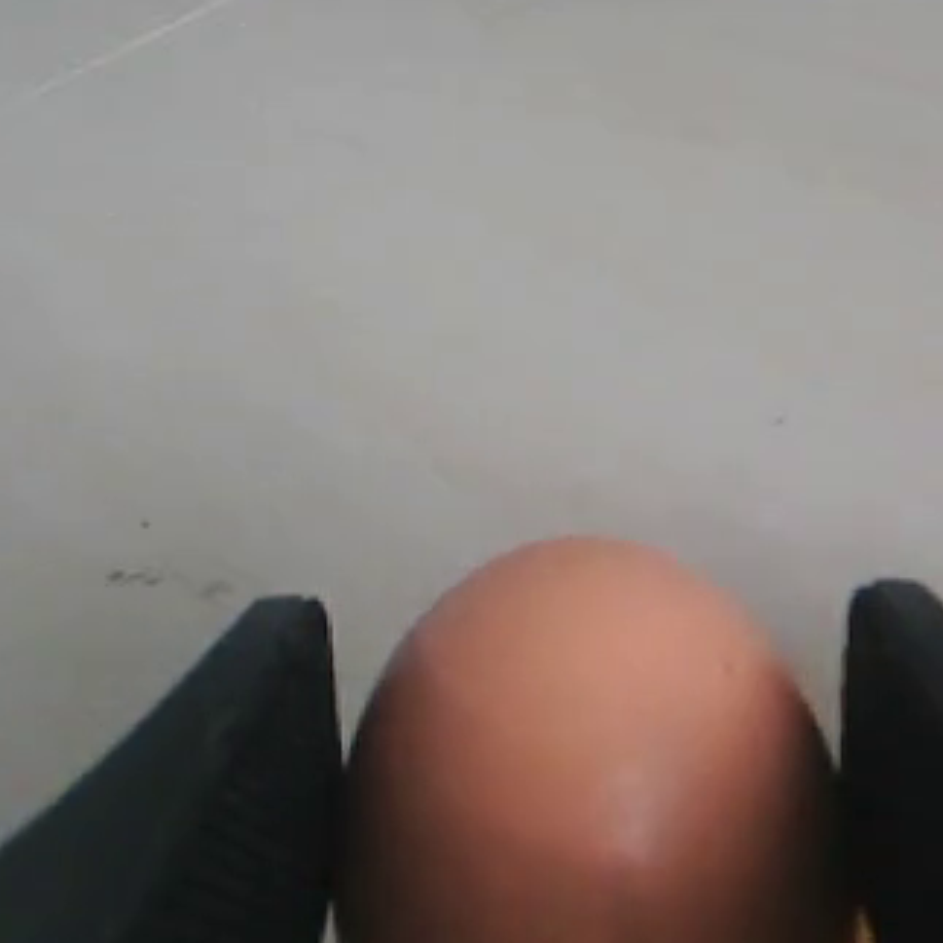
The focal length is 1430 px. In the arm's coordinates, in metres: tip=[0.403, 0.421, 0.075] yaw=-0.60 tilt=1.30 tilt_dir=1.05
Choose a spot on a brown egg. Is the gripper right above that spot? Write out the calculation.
Brown egg: at (599, 786)
Going straight down, the gripper lands at: (586, 697)
Error right in the image ≈ 0.003 m
Error up in the image ≈ -0.015 m
Image right, in the arm's axes = (cos(yaw), sin(yaw)) = (cos(-0.60), sin(-0.60)) = (0.825, -0.565)
Image up, in the arm's axes = (-sin(yaw), cos(yaw)) = (0.565, 0.825)
Move = error right × image right + error up × image up = 0.003 × (0.825, -0.565) + (-0.015) × (0.565, 0.825) = (-0.006, -0.014) m
Target = tip + move = (0.403, 0.421) + (-0.006, -0.014) = (0.397, 0.407) m
Length of the move = √((-0.006)² + (-0.014)²) = 0.015 m
Lined up (within 0.02 m)? 0.015 < 0.02, so yes
